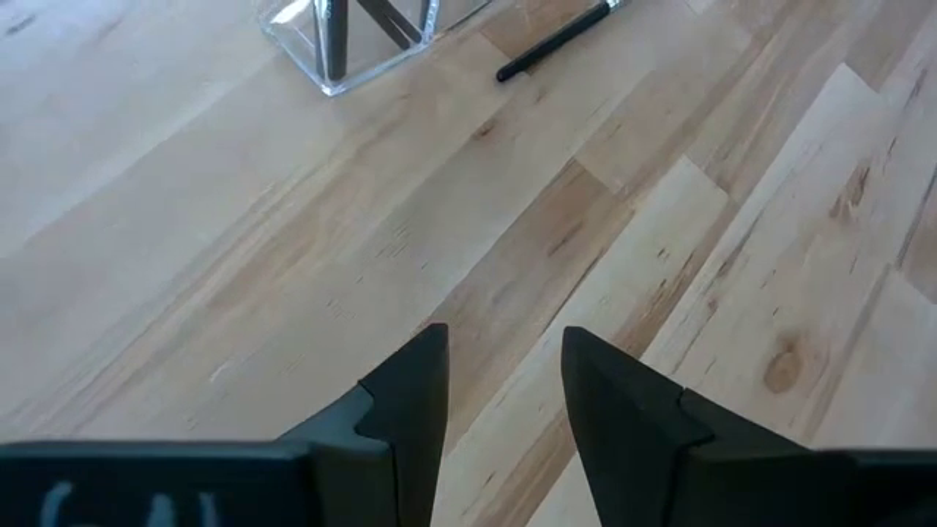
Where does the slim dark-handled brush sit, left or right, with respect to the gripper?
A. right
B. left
A.
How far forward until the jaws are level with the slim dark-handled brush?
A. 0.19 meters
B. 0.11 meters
A.
